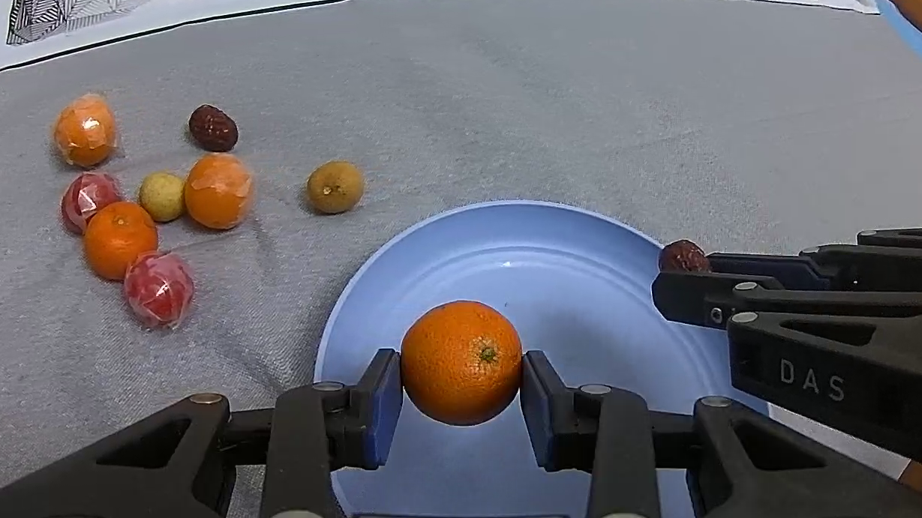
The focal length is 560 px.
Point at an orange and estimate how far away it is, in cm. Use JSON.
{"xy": [462, 354], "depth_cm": 14.5}
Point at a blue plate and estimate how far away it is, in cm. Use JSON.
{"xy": [570, 276], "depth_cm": 27.8}
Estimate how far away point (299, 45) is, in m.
0.37
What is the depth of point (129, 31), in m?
0.35
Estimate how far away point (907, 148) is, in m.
0.48
